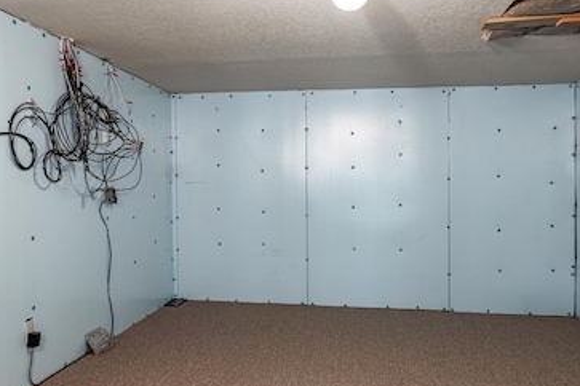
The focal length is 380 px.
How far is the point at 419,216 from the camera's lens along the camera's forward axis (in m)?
3.22

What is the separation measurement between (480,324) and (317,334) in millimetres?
1290

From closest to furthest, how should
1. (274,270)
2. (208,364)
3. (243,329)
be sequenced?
(208,364), (243,329), (274,270)

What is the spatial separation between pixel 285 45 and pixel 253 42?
19cm

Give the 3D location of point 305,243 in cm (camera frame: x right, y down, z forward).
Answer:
(19, 46, 356)

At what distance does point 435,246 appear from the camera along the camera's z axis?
10.4 feet

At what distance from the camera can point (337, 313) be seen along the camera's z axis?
3.28 metres

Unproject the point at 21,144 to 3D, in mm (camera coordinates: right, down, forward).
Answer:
(-1334, -257, 2364)

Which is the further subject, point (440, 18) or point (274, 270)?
point (274, 270)

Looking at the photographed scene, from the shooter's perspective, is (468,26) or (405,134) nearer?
(468,26)

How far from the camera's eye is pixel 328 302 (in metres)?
3.49

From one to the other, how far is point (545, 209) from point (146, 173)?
3.39m

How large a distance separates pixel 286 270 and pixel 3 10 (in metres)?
2.53

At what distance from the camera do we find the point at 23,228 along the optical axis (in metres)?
2.38

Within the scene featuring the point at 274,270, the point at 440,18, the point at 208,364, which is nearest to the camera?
the point at 440,18

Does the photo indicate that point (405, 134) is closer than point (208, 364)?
No

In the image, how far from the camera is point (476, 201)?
3.05 m

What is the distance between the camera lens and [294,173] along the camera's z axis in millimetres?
3584

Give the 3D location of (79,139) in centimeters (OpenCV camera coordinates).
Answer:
(-123, -33, 271)

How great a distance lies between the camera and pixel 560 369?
1970 mm

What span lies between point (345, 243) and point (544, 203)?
5.82 feet

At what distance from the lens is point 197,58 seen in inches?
109

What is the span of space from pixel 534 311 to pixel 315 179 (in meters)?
2.25
